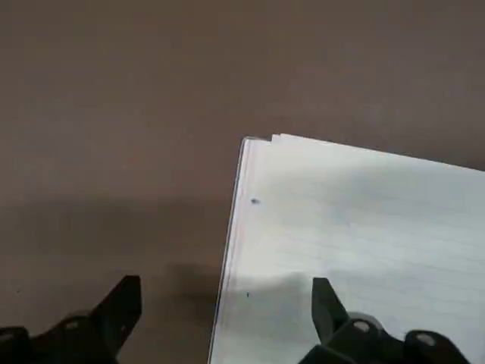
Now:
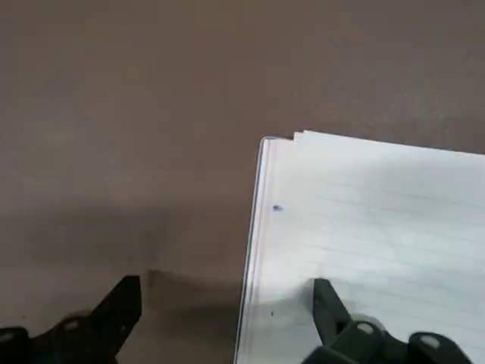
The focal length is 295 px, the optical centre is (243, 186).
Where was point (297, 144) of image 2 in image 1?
[274, 146]
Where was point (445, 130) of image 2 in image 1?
[414, 137]
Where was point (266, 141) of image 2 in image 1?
[247, 141]
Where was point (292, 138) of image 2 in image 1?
[270, 140]
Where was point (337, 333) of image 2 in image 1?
on the gripper
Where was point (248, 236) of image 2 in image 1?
[228, 228]
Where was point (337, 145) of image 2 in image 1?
[313, 148]
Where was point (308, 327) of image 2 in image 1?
[279, 312]
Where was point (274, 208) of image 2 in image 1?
[252, 201]
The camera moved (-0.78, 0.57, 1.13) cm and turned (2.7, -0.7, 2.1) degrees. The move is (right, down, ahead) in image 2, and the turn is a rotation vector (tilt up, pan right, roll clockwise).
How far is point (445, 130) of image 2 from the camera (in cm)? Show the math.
In image 1: (414, 137)
Lens distortion: small
Corrected for the turn = (414, 137) rotated by (-2.7, 0.7, -2.1) degrees = (416, 145)
Disparity in x = 416 − 445 = -29 px
Pixels from centre = 416 − 243 = 173 px
Depth = (focal length × move right − pixels from centre × move ahead) ÷ disparity = (295 × (-0.78) − 173 × 1.13) ÷ (-29) = (-230.1 − 195.49) ÷ (-29) = -425.59 ÷ (-29) = 14.7 cm
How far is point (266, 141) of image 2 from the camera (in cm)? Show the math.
In image 1: (247, 141)
Lens distortion: small
Corrected for the turn = (247, 141) rotated by (-2.7, 0.7, -2.1) degrees = (249, 155)
Disparity in x = 249 − 266 = -17 px
Pixels from centre = 249 − 243 = 6 px
Depth = (focal length × move right − pixels from centre × move ahead) ÷ disparity = (295 × (-0.78) − 6 × 1.13) ÷ (-17) = (-230.1 − 6.78) ÷ (-17) = -236.88 ÷ (-17) = 13.9 cm
